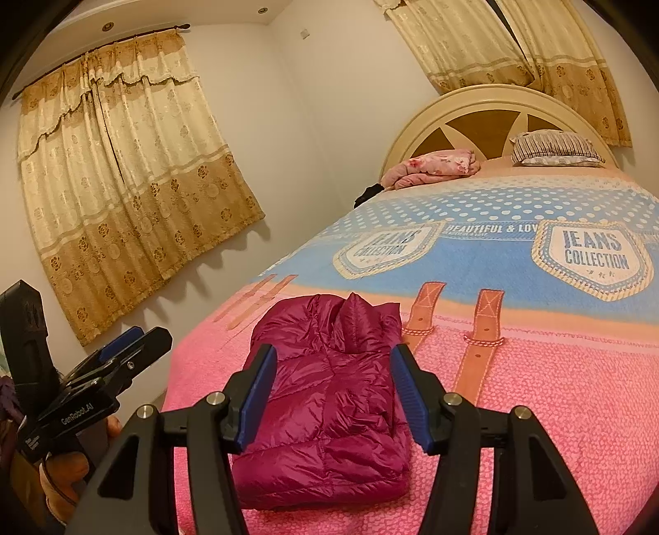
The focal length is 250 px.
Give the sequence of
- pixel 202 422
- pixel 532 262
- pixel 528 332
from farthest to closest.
pixel 532 262 > pixel 528 332 > pixel 202 422

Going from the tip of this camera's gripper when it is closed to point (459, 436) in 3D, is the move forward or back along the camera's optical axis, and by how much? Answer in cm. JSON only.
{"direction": "back", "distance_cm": 6.8}

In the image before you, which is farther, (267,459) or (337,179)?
(337,179)

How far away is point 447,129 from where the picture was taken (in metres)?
1.41

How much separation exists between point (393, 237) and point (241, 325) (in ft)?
1.77

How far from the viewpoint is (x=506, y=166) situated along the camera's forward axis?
1.11 m

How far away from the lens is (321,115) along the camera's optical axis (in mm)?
1985

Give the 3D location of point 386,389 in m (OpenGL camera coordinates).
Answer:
(0.060, -0.115, -0.256)

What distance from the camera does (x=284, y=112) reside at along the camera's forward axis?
1.83 metres

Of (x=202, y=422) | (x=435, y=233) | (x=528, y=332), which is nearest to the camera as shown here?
(x=202, y=422)

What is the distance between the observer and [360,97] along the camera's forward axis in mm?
1675

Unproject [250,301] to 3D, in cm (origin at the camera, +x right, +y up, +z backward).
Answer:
(-26.6, -5.7, -79.6)

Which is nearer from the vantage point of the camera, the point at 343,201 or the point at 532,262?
the point at 532,262

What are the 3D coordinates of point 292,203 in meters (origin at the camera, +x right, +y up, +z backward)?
(-0.328, 0.661, -1.990)

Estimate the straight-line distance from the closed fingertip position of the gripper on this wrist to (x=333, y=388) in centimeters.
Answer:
16.7

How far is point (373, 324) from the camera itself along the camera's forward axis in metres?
0.35

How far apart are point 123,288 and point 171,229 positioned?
18.15 inches

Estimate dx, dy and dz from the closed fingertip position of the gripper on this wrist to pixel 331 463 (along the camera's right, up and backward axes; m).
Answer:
(-0.002, -0.140, -0.076)

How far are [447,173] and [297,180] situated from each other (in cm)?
128.1

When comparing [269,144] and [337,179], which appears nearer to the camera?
[269,144]

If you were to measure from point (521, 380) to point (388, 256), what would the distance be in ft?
1.65

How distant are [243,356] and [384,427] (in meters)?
0.42

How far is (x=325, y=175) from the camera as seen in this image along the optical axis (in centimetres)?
223.7

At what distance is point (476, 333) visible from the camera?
1.182ft

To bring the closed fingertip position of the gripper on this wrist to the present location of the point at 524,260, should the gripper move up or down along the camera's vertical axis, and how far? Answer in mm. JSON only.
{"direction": "up", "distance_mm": 90}

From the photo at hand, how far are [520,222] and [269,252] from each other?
1.65 m

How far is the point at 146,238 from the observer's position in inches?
45.61
